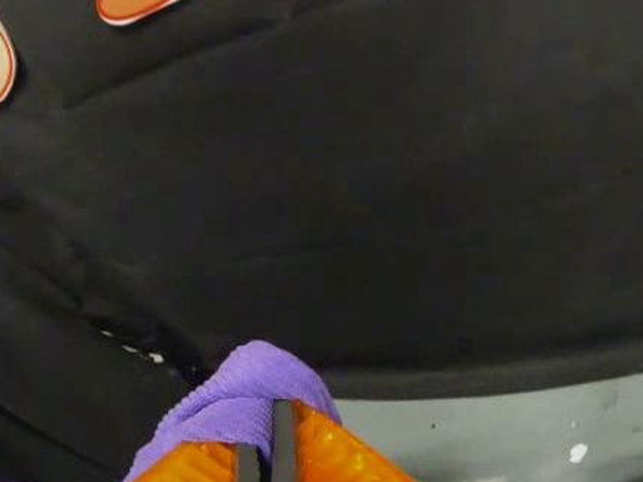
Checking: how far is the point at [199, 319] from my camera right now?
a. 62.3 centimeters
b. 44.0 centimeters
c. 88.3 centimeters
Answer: c
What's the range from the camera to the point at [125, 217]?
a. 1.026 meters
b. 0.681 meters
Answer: b
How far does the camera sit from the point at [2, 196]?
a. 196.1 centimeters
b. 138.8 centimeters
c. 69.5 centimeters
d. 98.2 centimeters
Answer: c
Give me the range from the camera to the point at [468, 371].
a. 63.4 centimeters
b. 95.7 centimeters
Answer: b
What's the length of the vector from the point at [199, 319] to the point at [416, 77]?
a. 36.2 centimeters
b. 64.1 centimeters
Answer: b
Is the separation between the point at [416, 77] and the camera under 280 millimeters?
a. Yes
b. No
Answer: b
